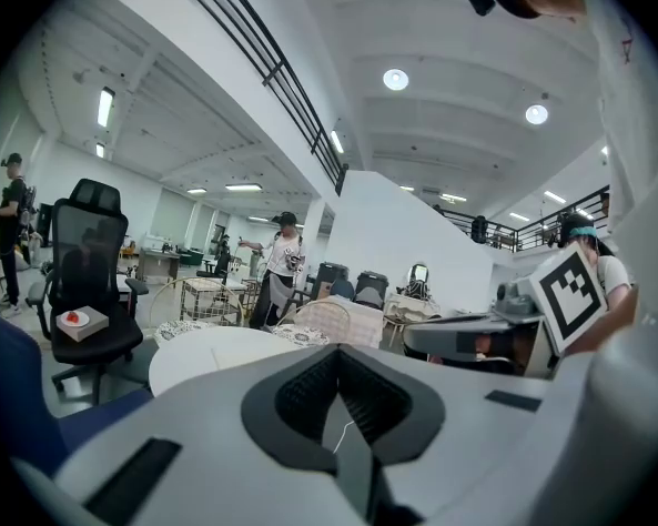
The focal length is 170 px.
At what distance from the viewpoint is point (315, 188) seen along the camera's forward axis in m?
3.042

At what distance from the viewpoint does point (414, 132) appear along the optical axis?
4296 mm

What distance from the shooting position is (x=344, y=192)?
13.898ft

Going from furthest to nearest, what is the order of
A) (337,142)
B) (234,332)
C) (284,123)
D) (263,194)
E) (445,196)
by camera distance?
(445,196) > (337,142) > (263,194) > (284,123) > (234,332)

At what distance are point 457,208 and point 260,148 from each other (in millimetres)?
9369

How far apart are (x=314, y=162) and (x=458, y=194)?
25.010 feet

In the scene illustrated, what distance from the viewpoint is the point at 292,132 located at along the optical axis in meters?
1.993

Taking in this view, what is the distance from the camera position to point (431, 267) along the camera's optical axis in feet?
11.072

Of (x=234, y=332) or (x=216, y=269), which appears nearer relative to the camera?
(x=234, y=332)

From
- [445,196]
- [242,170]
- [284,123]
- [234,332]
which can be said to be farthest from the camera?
[445,196]

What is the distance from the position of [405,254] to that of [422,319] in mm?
1449

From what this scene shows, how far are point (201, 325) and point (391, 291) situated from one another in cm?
347.7

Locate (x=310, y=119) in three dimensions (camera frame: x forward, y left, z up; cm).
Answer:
(247.6, 36.4, 259.5)

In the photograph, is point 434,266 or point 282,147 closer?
point 282,147

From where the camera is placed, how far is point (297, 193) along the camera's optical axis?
413.0 cm

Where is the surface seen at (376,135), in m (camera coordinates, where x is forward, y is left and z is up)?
(4.998, -1.662, 4.547)

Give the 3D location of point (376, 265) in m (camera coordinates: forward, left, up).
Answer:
(3.728, -1.086, -0.064)

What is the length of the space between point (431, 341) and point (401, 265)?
3.763 meters

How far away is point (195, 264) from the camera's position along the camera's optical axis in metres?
5.092

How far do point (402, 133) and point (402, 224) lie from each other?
3651 millimetres

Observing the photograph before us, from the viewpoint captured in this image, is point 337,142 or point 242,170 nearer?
point 242,170

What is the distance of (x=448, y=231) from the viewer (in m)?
3.321

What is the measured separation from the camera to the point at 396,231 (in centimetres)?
369.4
